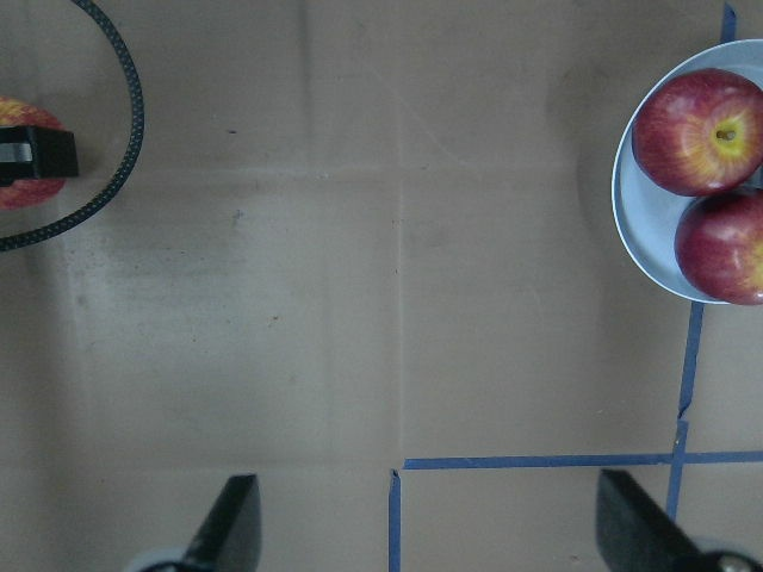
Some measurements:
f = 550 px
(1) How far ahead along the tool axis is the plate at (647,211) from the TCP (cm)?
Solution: Roughly 25.4 cm.
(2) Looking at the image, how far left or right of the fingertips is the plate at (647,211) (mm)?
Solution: About 181 mm right, I think.
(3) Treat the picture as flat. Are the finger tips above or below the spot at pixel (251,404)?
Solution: In the picture, the finger tips are below the spot at pixel (251,404).
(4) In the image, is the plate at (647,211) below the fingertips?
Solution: No.
